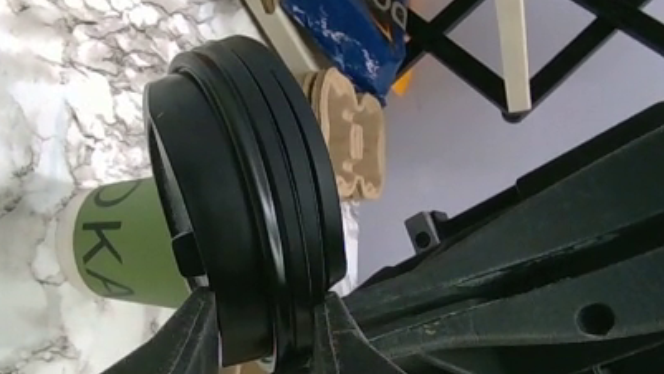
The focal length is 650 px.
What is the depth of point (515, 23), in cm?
54.9
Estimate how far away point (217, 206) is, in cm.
13.7
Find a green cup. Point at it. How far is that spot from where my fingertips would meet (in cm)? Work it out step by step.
Where the fingertips would meet: pixel (266, 301), depth: about 14.9 cm
Green cup: pixel (115, 240), depth: about 33.4 cm
Forward = object depth - fingertip depth = 33.4 - 14.9 = 18.5 cm
Right of the fingertips: about -8.6 cm
Down from the fingertips: about -0.8 cm
Total distance = sqrt(forward^2 + right^2 + down^2) = sqrt(18.5^2 + (-8.6)^2 + (-0.8)^2) = 20.4 cm
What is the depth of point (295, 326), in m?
0.148
